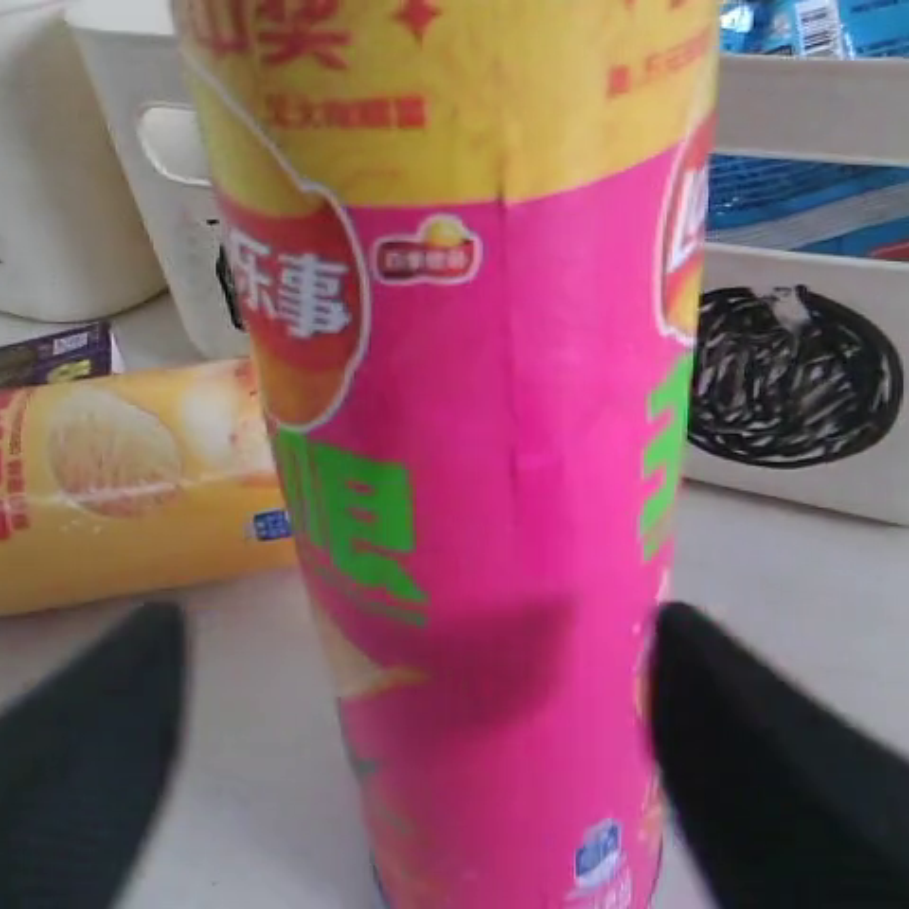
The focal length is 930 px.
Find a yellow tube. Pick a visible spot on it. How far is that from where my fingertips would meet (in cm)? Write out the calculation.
Where the fingertips would meet: at (424, 662), depth ~ 12.0 cm
Yellow tube: at (36, 500), depth ~ 26.2 cm
Ahead = object depth - fingertip depth = 26.2 - 12.0 = 14.2 cm
Right of the fingertips ~ -10.9 cm
Down from the fingertips ~ -0.8 cm
Straight-line distance = sqrt(ahead**2 + right**2 + down**2) = sqrt(14.2**2 + (-10.9)**2 + (-0.8)**2) = 17.9 cm
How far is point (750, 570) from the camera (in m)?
0.28
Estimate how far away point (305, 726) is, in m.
0.25
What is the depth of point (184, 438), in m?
0.27
